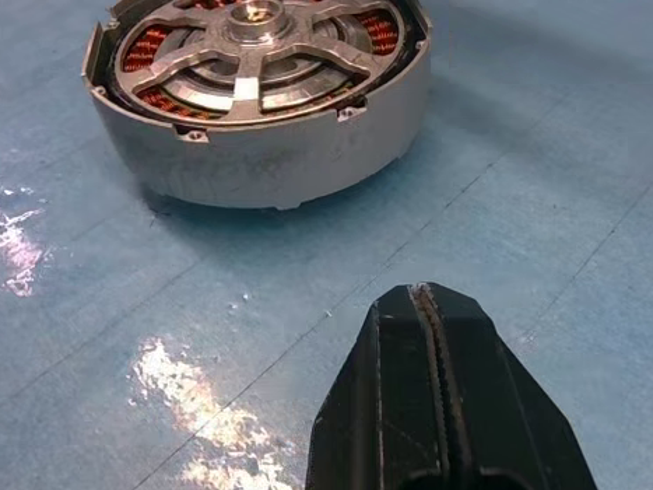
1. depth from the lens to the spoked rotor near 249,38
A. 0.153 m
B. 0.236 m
A.
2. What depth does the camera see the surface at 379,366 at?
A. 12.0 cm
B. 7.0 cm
B.
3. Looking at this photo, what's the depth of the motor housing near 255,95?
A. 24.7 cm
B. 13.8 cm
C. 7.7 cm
B.
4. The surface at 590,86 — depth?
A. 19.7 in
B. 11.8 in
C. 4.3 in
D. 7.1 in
D.
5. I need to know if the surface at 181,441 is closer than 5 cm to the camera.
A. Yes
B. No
B.
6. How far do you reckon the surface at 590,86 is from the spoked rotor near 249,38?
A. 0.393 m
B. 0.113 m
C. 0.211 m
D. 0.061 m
B.
